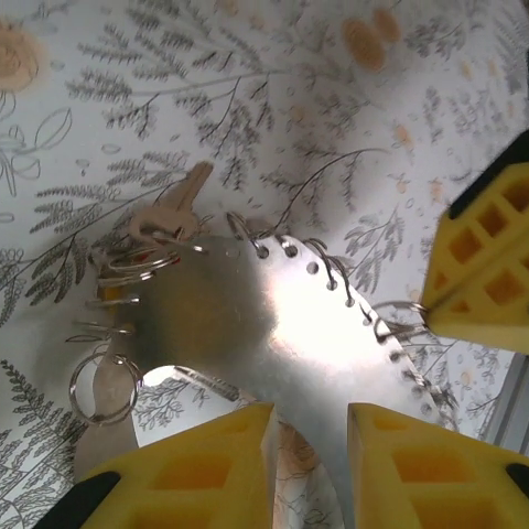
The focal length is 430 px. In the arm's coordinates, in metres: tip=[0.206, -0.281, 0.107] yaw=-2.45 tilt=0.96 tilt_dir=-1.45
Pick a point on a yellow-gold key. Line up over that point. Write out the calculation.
Yellow-gold key: at (174, 208)
Spot straight below the gripper: (163, 413)
Error right in the image ≈ -0.004 m
Error up in the image ≈ 0.083 m
Image right, in the arm's axes = (cos(yaw), sin(yaw)) = (cos(-2.45), sin(-2.45)) = (-0.770, -0.638)
Image up, in the arm's axes = (-sin(yaw), cos(yaw)) = (0.638, -0.770)
Move = error right × image right + error up × image up = -0.004 × (-0.770, -0.638) + 0.083 × (0.638, -0.770) = (0.056, -0.061) m
Target = tip + move = (0.206, -0.281) + (0.056, -0.061) = (0.262, -0.342) m
Distance to move = √(0.056² + (-0.061)²) = 0.083 m
Already lined up (within 0.02 m)? 0.083 ≥ 0.02, so no
